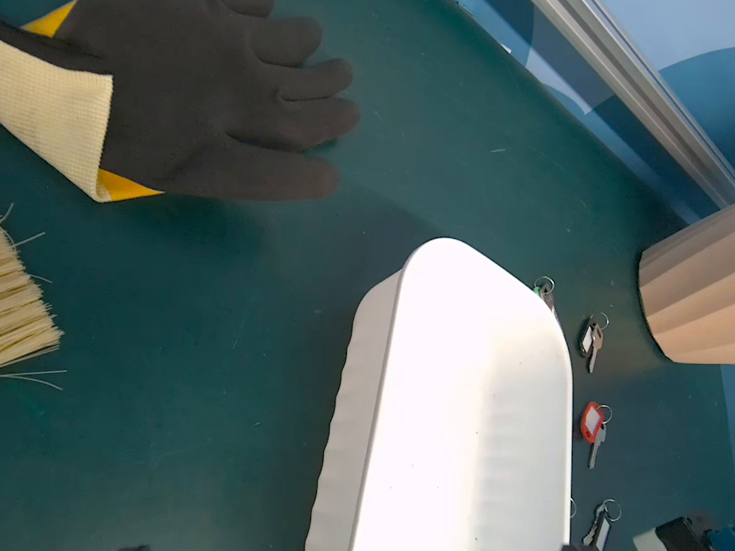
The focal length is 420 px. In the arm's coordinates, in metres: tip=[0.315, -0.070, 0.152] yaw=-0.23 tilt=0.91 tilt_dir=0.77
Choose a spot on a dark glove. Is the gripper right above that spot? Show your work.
Dark glove: pixel (158, 91)
Spot straight below the gripper: (194, 481)
Error right in the picture ≈ -0.039 m
Error up in the picture ≈ 0.175 m
Picture right, in the arm's axes = (cos(yaw), sin(yaw)) = (cos(-0.23), sin(-0.23)) = (0.974, -0.228)
Picture up, in the arm's axes = (-sin(yaw), cos(yaw)) = (0.228, 0.974)
Move = error right × picture right + error up × picture up = -0.039 × (0.974, -0.228) + 0.175 × (0.228, 0.974) = (0.002, 0.179) m
Goal = tip + move = (0.315, -0.070) + (0.002, 0.179) = (0.317, 0.109) m
Distance to move = √(0.002² + 0.179²) = 0.179 m
Lined up (within 0.02 m)? 0.179 ≥ 0.02, so no
